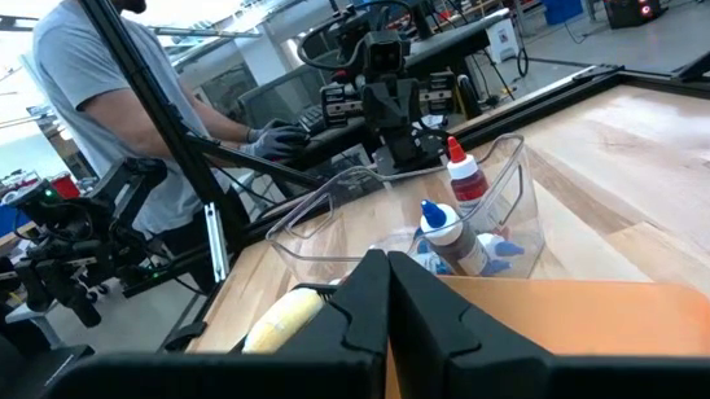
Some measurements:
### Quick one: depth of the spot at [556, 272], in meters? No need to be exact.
0.37

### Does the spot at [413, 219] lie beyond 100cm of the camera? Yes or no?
no

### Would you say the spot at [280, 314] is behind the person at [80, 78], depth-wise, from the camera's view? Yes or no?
no

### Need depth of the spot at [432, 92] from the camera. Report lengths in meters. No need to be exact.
0.58

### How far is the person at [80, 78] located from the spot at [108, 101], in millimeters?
67

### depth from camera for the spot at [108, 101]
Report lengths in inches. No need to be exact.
34

